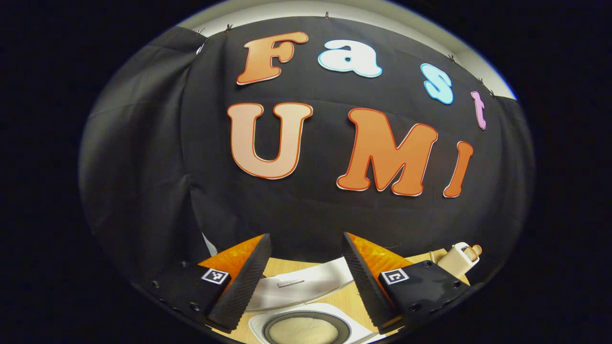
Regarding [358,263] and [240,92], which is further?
[240,92]

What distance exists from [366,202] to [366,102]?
390 mm

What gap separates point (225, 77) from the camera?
0.45m

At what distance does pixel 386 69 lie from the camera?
371 millimetres

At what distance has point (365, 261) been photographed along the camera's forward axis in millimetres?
89

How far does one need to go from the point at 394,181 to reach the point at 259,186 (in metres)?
0.50

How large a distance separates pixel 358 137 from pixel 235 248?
1.496 feet

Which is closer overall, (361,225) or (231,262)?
(231,262)

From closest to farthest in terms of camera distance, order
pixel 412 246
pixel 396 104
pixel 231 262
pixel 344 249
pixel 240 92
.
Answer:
pixel 231 262 < pixel 344 249 < pixel 396 104 < pixel 240 92 < pixel 412 246

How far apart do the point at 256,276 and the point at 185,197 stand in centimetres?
70.7

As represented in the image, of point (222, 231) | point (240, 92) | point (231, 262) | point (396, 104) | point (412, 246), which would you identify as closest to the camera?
point (231, 262)

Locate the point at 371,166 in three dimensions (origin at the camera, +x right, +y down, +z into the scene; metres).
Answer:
(0.217, -0.027, 0.469)

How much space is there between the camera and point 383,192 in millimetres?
490

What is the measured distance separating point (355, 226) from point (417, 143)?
1.394 feet

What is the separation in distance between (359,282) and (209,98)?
76.0 cm

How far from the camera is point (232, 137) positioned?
51.8cm

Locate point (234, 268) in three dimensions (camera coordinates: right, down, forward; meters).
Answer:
(-0.049, 0.074, 0.078)

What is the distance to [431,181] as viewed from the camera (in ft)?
1.50

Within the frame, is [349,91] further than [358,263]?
Yes

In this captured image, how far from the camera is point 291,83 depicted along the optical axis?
43.0 cm

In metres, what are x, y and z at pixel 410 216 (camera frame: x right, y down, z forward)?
(0.439, 0.200, 0.505)

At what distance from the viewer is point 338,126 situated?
0.45m

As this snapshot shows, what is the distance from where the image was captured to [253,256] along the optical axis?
9.8cm
